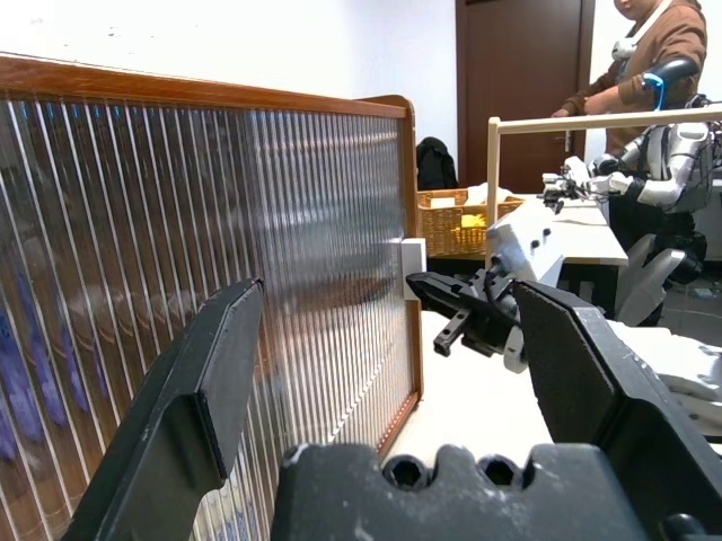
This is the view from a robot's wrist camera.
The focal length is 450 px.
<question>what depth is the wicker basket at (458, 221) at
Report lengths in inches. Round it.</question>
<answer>44</answer>
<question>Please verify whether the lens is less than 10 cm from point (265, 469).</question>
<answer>no</answer>
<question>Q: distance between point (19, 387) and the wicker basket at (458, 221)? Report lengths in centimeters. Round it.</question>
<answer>104</answer>
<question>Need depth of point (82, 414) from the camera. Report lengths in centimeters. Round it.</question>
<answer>16</answer>
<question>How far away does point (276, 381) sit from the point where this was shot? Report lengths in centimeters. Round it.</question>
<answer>26</answer>
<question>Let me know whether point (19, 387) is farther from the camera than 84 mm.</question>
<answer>yes</answer>
